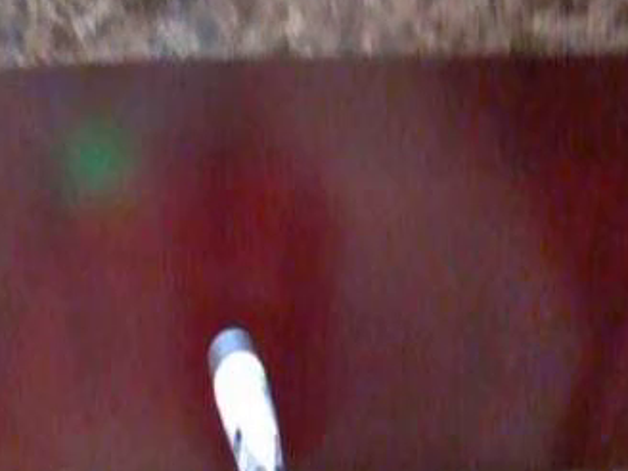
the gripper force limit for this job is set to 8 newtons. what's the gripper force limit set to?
it's set to 8 newtons.
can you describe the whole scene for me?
a dark red, slightly shiny surface fills most of the view, with a blurry green glow on the left. a white stick-like thing with a grey tip pokes up from the bottom edge. along the top there's a strip of speckled brown and grey surface.
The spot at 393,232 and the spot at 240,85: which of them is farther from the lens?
the spot at 393,232
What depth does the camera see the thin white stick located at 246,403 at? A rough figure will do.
24 centimetres
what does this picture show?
it's a blurry close-up of a dark red surface with a white, grey-tipped stick-like object in front and a speckled surface along the top.
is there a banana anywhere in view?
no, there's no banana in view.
